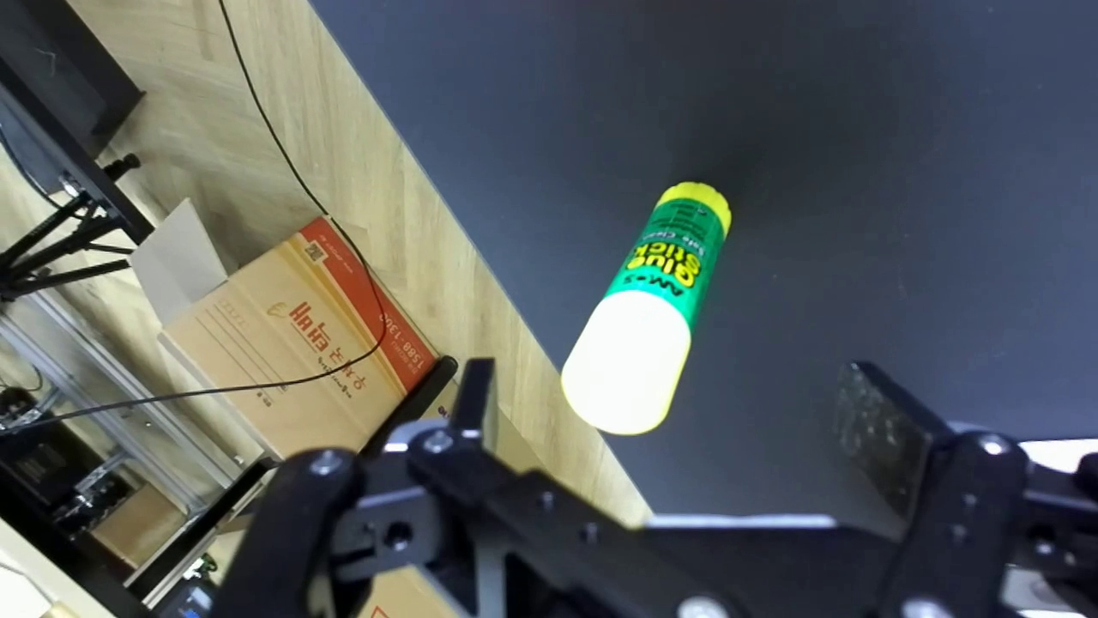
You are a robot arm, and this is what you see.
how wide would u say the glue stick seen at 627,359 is Roughly 0.027 m.
